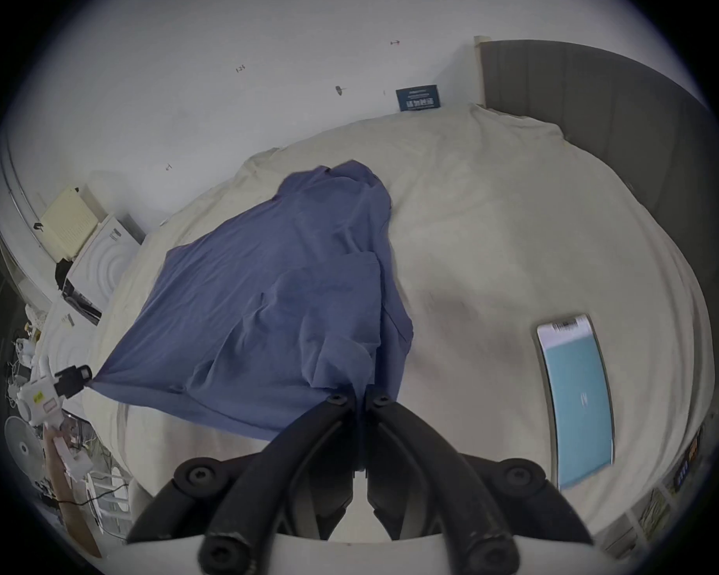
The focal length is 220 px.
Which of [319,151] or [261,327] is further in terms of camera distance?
[319,151]

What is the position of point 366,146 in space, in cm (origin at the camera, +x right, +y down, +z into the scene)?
(1.9, -37.3, 51.4)

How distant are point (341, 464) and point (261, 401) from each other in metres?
0.15

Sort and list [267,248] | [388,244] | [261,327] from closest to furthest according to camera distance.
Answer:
[261,327] < [388,244] < [267,248]

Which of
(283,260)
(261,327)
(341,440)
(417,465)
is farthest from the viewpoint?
(283,260)

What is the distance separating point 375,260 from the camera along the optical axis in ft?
0.81

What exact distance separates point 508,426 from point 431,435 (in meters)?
0.14

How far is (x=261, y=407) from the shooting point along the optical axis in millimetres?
183

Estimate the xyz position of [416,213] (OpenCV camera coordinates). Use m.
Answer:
(0.081, -0.104, 0.296)

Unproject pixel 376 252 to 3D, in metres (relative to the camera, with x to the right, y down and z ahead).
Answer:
(0.020, -0.041, 0.261)

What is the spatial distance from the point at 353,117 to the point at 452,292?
912mm

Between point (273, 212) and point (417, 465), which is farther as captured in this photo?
point (273, 212)

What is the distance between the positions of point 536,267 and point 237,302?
1.282ft

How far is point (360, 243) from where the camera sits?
27.4 cm

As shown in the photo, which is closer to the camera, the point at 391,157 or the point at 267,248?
the point at 267,248

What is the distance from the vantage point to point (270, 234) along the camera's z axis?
0.37 metres

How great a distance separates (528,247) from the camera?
0.21 meters

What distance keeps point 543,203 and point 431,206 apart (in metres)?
0.17

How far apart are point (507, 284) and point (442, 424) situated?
0.505 feet

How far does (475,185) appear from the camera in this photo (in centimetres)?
29.4

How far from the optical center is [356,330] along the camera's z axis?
196mm

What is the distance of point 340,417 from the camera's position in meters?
0.08

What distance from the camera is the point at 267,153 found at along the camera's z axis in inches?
29.69
